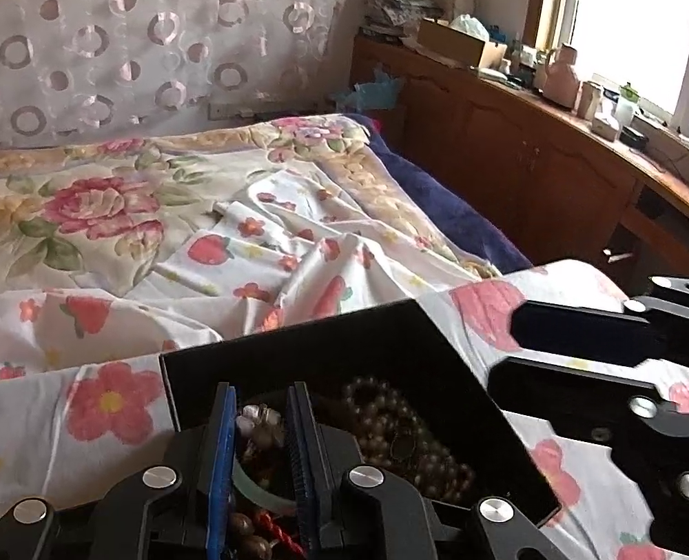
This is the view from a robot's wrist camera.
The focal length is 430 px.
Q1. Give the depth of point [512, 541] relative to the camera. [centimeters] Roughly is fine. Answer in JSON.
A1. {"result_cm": 6}

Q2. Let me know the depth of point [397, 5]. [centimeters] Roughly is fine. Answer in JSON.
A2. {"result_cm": 172}

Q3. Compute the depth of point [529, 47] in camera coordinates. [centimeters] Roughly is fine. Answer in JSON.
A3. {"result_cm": 152}

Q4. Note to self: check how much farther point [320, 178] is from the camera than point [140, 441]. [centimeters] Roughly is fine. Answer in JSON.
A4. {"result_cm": 85}

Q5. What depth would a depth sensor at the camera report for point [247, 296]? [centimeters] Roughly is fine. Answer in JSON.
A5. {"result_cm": 64}

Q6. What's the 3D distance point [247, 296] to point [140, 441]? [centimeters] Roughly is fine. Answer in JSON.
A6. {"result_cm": 47}

